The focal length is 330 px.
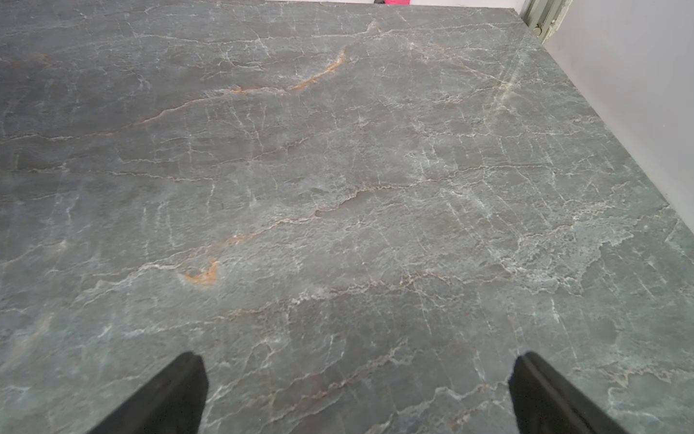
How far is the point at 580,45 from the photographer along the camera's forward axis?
360mm

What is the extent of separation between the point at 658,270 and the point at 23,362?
1.090 feet

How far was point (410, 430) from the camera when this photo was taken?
0.479 feet

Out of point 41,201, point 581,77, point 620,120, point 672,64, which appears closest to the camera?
point 41,201

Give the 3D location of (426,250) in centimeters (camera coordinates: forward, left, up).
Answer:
(19.2, -4.7, -1.8)

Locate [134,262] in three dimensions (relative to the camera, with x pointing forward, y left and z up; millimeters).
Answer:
(180, 113, -22)

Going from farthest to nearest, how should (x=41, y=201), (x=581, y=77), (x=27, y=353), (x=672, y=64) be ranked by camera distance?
(x=581, y=77) → (x=672, y=64) → (x=41, y=201) → (x=27, y=353)

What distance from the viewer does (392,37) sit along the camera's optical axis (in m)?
0.32

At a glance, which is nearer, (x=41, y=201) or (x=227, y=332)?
(x=227, y=332)

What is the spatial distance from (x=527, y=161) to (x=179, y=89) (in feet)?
0.91

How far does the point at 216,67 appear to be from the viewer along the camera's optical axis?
0.28 m

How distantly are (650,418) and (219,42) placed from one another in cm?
38.1

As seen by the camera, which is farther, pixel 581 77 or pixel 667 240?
pixel 581 77

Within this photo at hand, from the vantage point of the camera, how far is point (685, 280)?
0.620ft

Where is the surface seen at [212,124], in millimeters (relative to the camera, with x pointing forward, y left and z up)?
(239, 99, 65)

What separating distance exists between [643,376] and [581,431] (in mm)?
135

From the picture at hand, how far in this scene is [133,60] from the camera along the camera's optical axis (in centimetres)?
27.5

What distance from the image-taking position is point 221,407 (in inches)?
5.82

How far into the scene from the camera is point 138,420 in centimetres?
7.4

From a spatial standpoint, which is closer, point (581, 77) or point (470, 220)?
point (470, 220)

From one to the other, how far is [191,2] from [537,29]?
424mm

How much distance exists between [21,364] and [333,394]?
13.9 cm

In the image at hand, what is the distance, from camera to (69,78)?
0.849 feet
